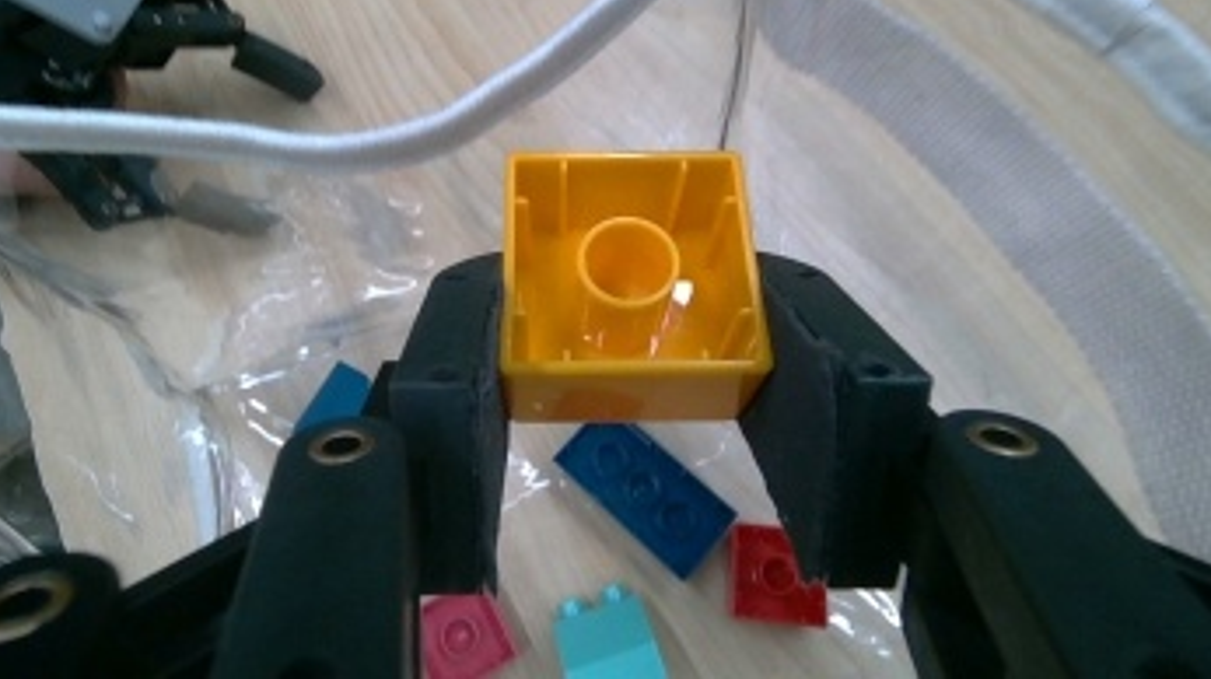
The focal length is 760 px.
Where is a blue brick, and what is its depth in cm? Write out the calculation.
Position in the image: (617, 463)
Opposite edges: (582, 431), (709, 547)
Apparent span = sqrt((709 - 582)^2 + (547 - 431)^2) = 172 px
Actual span: about 6.1 cm
Depth = focal length * actual span / apparent span = 760 * 6.1 / 172 = 27.0 cm
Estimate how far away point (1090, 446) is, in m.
0.296
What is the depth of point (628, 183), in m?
0.101
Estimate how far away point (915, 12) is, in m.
0.391
